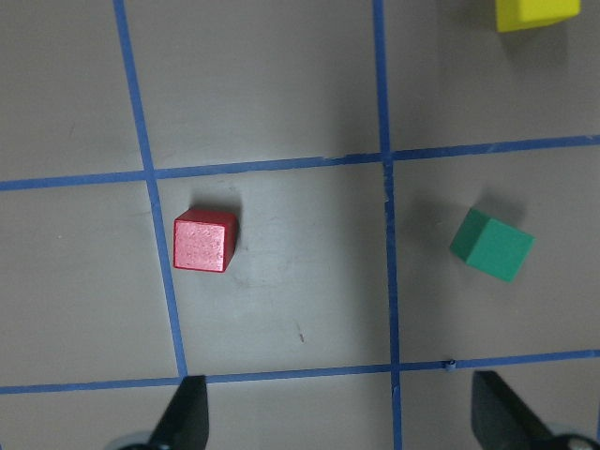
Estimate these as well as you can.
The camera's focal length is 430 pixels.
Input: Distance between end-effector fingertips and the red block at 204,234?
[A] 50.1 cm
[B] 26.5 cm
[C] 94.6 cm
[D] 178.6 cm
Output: B
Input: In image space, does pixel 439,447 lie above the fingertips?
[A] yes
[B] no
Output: B
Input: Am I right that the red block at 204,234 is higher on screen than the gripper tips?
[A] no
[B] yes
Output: B
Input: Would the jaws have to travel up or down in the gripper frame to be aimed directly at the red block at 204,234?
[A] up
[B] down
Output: A
